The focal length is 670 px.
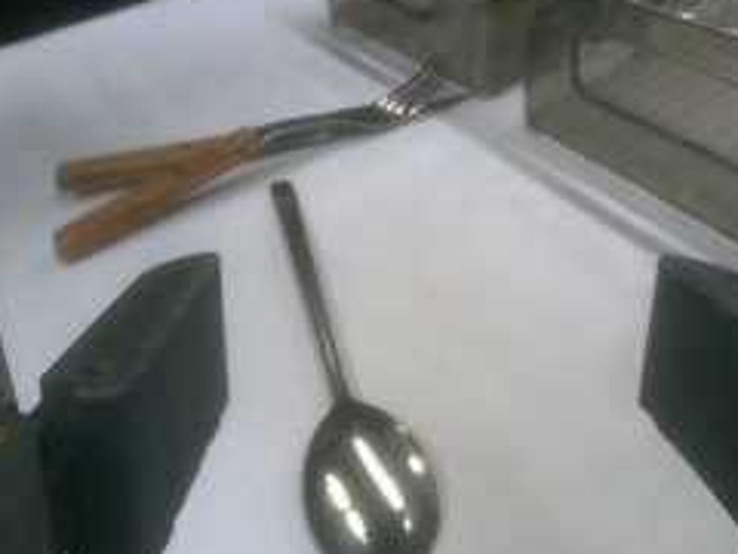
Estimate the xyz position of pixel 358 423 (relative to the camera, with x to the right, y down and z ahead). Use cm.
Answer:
(-0.3, 4.5, 20.7)

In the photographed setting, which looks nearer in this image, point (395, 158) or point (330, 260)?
point (330, 260)

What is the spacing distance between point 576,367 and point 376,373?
0.065 meters

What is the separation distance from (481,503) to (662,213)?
0.140m

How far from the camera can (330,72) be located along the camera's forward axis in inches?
14.74

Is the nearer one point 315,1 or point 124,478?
point 124,478

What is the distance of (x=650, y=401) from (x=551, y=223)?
0.167 metres

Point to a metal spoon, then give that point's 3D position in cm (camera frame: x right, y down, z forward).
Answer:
(364, 472), at (-0.1, 5.7, 19.7)

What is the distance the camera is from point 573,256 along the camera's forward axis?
250mm

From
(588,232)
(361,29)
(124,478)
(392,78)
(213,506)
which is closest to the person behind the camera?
(124,478)

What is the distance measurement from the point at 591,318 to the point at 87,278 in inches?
7.87

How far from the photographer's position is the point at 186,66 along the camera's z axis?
0.403m

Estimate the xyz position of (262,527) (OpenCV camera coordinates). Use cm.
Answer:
(-3.0, 7.1, 19.3)

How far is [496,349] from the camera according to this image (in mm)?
225

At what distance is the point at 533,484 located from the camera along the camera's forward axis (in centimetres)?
19.1

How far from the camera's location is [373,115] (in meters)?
0.329

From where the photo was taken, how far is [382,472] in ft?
0.645

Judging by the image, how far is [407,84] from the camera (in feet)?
1.127
